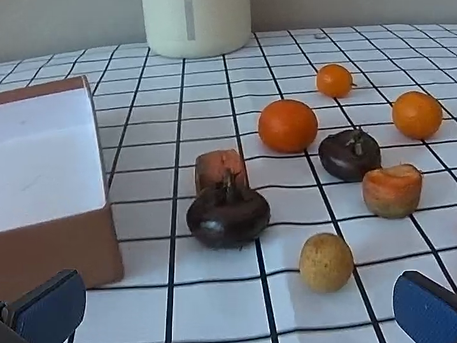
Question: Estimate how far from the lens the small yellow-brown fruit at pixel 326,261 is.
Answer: 21.3 centimeters, roughly.

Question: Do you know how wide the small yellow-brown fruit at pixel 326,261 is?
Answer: Something like 2.6 centimeters.

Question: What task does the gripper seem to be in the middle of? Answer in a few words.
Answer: Picking up fruits and vegetables

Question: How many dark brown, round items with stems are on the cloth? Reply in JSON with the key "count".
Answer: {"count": 2}

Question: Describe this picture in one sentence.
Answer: Several orange, dark brown and yellowish fruits or vegetables lie on a white cloth with a black grid pattern, beside a brown box with a white inside, with gripper fingers at the lower corners.

